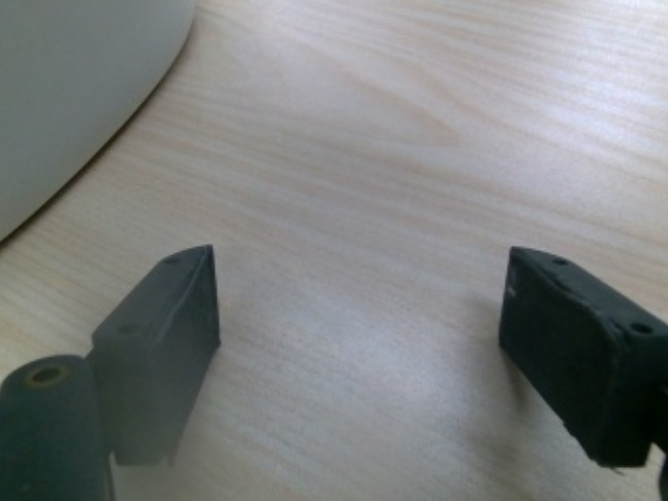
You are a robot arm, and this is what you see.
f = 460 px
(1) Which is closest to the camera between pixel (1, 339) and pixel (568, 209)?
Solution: Should be pixel (1, 339).
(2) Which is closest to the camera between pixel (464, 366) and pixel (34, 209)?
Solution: Should be pixel (464, 366).
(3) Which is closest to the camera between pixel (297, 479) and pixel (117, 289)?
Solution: Should be pixel (297, 479).
